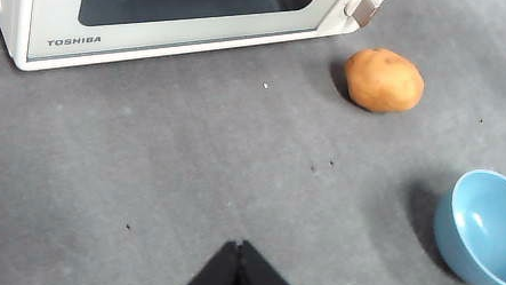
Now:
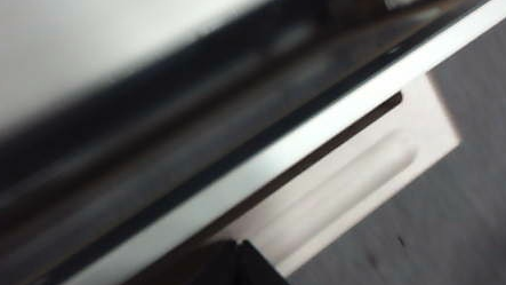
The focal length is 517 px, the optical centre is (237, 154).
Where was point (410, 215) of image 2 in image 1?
[336, 146]
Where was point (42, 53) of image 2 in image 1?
out of view
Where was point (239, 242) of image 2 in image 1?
on the gripper
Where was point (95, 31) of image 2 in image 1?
out of view
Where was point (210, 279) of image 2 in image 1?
on the gripper
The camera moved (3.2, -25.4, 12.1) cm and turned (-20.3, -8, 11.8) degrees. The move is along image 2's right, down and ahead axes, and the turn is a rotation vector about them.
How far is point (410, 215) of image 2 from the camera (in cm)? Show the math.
In image 1: (336, 146)
Lens distortion: small
With the camera's turn undone = (336, 146) rotated by (20.3, 8, -11.8) degrees = (400, -81)
Shift in y = -81 - 215 = -296 px
Pixels from centre = -81 - 154 = -235 px
Depth = (focal length · move down - pixels from centre · move ahead) / shift = (517 · (-25.4) - (-235) · 12.1) / (-296) = (-13131.8 - (-2843.5)) / (-296) = -10288.3 / (-296) = 34.8 cm
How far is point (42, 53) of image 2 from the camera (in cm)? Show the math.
In image 1: out of view, so can't triangulate
Estimated depth ≈ 11.6 cm
